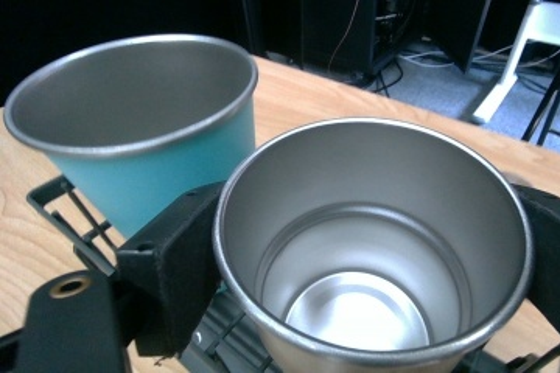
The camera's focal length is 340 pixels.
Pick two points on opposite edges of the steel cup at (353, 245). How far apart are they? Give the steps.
True span ≈ 7.1 cm
Opposite edges: (213, 245), (532, 245)
Span in pixels = 532 - 213 = 319 px
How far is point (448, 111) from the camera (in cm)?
152.6
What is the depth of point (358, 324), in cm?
12.6
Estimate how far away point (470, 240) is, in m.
0.10
